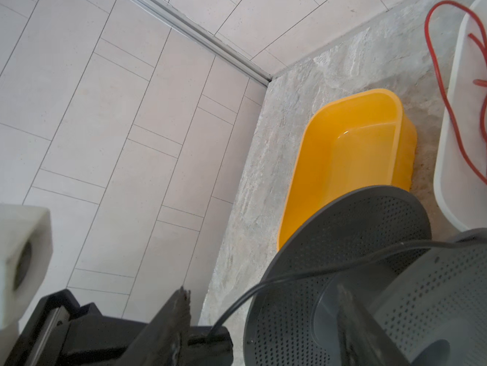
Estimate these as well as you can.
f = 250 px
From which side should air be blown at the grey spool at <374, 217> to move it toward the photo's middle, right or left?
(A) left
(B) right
(B) right
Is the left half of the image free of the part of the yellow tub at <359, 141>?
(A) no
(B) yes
(B) yes
